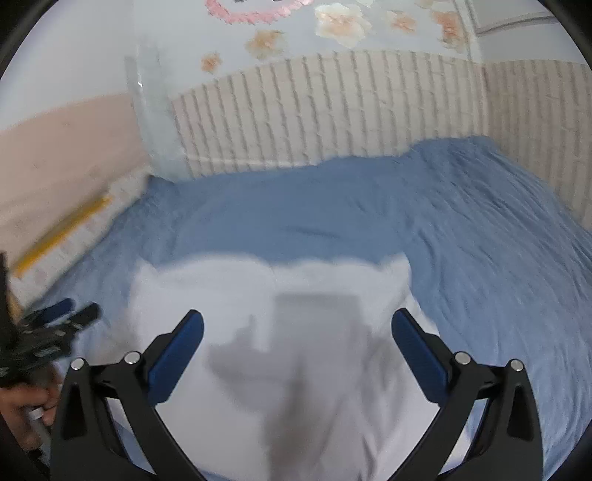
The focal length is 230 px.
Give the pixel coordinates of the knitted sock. I can't answer that: there isn't a knitted sock in the photo.
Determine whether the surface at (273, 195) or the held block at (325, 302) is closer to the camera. I don't see the held block anywhere in the frame.
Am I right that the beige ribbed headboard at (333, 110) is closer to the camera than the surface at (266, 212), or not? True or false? False.
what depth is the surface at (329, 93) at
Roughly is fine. Approx. 973 mm.
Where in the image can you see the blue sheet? (481, 241)
